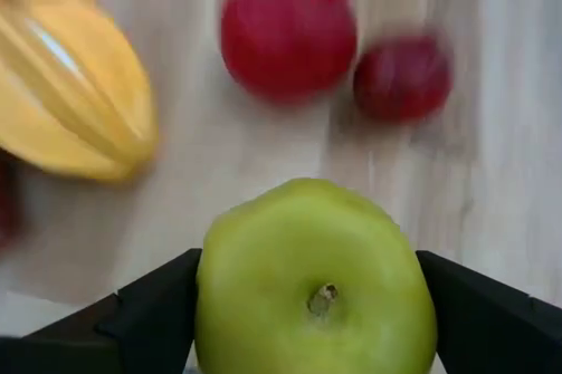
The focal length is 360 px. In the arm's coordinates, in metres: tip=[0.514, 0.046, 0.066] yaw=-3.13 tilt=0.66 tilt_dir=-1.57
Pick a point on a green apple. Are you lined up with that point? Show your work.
Green apple: at (315, 296)
Going straight down, the gripper lands at: (311, 263)
Error right in the image ≈ -0.001 m
Error up in the image ≈ -0.010 m
Image right, in the arm's axes = (cos(yaw), sin(yaw)) = (cos(-3.13), sin(-3.13)) = (-1.000, -0.012)
Image up, in the arm's axes = (-sin(yaw), cos(yaw)) = (0.012, -1.000)
Move = error right × image right + error up × image up = -0.001 × (-1.000, -0.012) + (-0.010) × (0.012, -1.000) = (0.001, 0.010) m
Goal = tip + move = (0.514, 0.046) + (0.001, 0.010) = (0.515, 0.056) m
Distance to move = √(0.001² + 0.010²) = 0.010 m
Lined up (within 0.02 m)? 0.010 < 0.02, so yes
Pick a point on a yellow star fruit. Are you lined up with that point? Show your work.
Yellow star fruit: at (58, 95)
Going straight down, the gripper lands at: (311, 263)
Error right in the image ≈ -0.103 m
Error up in the image ≈ 0.074 m
Image right, in the arm's axes = (cos(yaw), sin(yaw)) = (cos(-3.13), sin(-3.13)) = (-1.000, -0.012)
Image up, in the arm's axes = (-sin(yaw), cos(yaw)) = (0.012, -1.000)
Move = error right × image right + error up × image up = -0.103 × (-1.000, -0.012) + 0.074 × (0.012, -1.000) = (0.104, -0.073) m
Goal = tip + move = (0.514, 0.046) + (0.104, -0.073) = (0.618, -0.027) m
Distance to move = √(0.104² + (-0.073)²) = 0.127 m
Lined up (within 0.02 m)? 0.127 ≥ 0.02, so no
